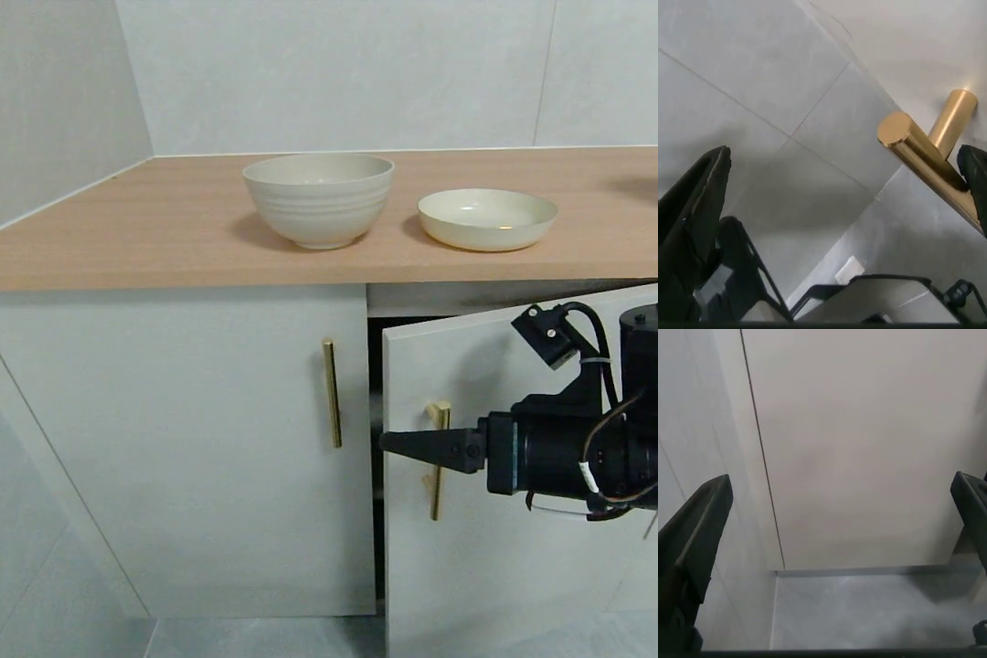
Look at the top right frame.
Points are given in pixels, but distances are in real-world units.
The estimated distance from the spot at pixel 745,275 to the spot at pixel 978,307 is 43.3 cm.
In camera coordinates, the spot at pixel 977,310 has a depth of 55.0 cm.
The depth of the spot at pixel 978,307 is 55.2 cm.
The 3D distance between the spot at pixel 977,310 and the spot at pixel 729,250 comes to 47.4 cm.
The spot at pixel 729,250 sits 55.5 cm from the camera.
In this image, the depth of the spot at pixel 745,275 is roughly 51.7 cm.
